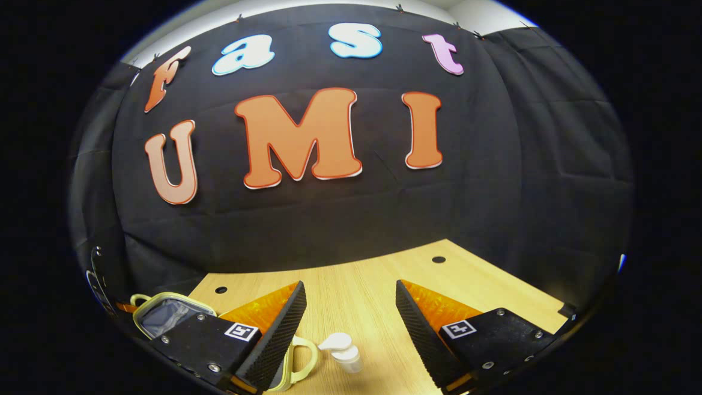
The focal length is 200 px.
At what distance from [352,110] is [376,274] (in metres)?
0.59

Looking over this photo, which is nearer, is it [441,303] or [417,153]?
[441,303]

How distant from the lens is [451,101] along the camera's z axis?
56.6 centimetres

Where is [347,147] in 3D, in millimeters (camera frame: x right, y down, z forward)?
(-8, -162, 535)

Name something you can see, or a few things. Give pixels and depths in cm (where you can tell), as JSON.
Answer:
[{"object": "table", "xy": [369, 278], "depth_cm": 58.1}, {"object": "white pump bottle", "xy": [340, 350]}, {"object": "suitcase", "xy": [164, 309]}]

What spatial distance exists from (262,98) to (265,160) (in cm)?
20.8

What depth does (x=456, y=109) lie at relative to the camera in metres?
0.58

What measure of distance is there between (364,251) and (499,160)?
694 mm

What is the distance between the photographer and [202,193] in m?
0.48

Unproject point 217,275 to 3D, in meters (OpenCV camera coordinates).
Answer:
(-0.560, 0.369, 0.600)

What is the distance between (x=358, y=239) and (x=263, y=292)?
0.39m

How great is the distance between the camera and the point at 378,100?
0.51 metres

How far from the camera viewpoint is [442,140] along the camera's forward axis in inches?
23.85

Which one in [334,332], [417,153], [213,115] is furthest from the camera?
[417,153]

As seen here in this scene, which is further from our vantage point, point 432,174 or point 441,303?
point 432,174

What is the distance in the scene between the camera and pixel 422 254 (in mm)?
677

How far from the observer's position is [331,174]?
55.2 cm

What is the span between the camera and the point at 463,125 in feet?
2.00
